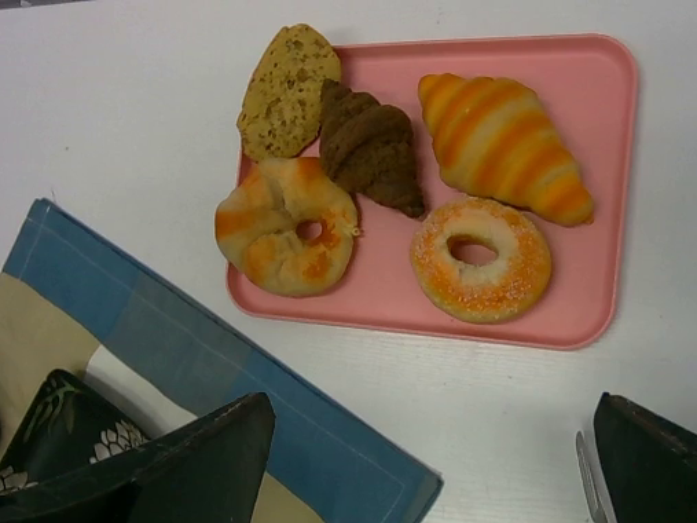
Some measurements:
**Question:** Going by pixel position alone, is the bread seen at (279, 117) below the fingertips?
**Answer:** No.

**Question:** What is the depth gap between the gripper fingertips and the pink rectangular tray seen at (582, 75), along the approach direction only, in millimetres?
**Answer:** About 304 millimetres along the axis.

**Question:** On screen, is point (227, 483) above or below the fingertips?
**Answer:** Point (227, 483) appears below the fingertips in the picture.

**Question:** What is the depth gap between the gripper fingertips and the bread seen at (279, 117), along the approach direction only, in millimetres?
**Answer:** About 317 millimetres along the axis.

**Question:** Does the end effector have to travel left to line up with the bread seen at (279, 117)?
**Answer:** yes

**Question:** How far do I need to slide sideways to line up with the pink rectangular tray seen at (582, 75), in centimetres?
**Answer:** About 10.6 centimetres right.

